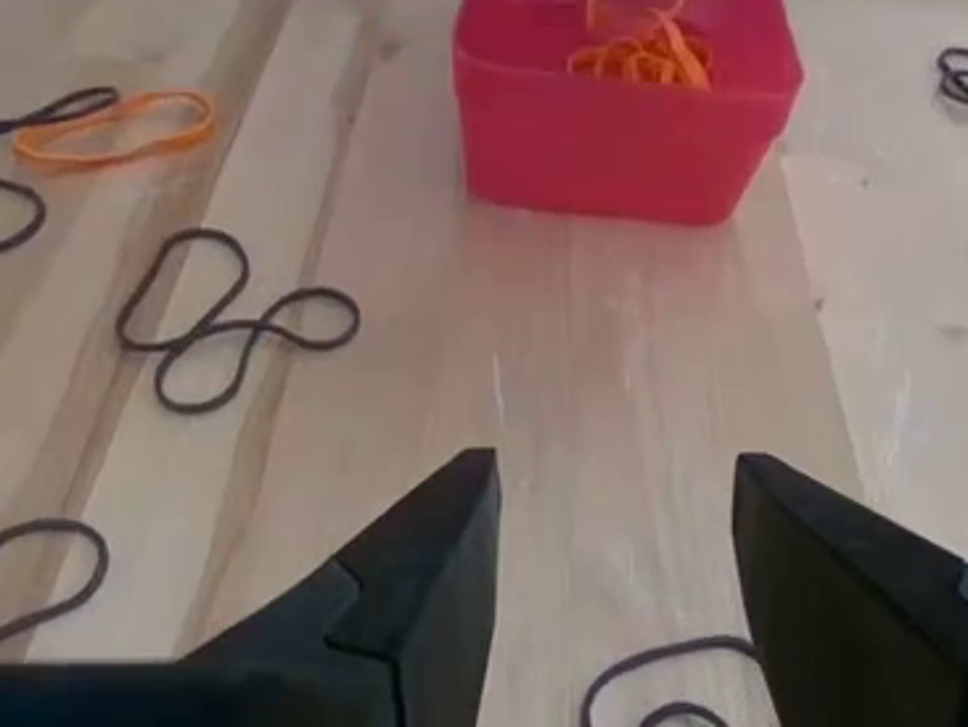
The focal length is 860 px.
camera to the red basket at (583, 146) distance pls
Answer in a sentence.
The red basket is at a depth of 31.7 centimeters.
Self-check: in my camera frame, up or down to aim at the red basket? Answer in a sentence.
From the wrist cam's viewpoint, getting the tool on the red basket means going up.
